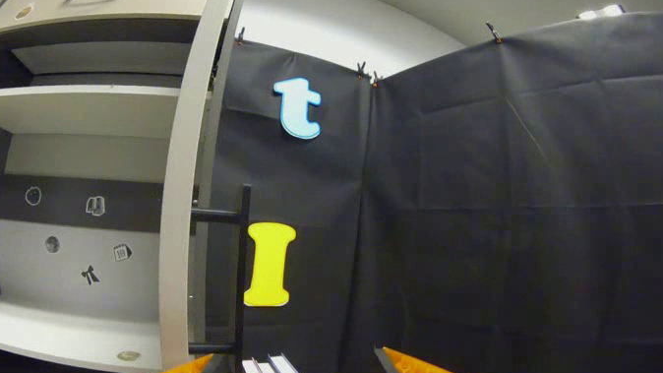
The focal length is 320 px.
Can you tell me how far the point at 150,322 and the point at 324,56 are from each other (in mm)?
1325

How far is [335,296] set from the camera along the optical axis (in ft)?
3.646

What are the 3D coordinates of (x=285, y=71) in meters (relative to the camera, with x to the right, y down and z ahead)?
(-0.166, -0.516, 1.147)

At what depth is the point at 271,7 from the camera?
1281mm

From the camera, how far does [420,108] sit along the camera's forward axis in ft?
3.605

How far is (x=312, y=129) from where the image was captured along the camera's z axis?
1151 millimetres

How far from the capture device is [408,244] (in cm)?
100.4

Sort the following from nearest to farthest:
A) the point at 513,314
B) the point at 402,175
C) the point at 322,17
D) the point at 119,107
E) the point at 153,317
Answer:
1. the point at 119,107
2. the point at 153,317
3. the point at 513,314
4. the point at 402,175
5. the point at 322,17

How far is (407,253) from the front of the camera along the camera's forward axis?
0.995 metres

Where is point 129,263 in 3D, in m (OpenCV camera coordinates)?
(-0.409, 0.171, 0.522)

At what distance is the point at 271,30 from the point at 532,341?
63.18 inches

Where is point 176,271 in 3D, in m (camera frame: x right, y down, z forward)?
(-0.071, 0.044, 0.127)

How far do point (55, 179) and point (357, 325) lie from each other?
1.102 m

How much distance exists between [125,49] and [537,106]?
102.5 centimetres

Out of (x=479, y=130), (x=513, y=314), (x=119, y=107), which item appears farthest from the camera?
(x=479, y=130)

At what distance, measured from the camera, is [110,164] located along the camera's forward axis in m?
0.533

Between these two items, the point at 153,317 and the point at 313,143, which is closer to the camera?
the point at 153,317

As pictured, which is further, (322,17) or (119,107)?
(322,17)

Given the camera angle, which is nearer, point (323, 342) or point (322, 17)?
point (323, 342)

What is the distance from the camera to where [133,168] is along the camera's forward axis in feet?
1.819

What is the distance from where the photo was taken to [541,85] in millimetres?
726

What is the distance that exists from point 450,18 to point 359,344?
2.400m

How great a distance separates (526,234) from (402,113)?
27.27 inches
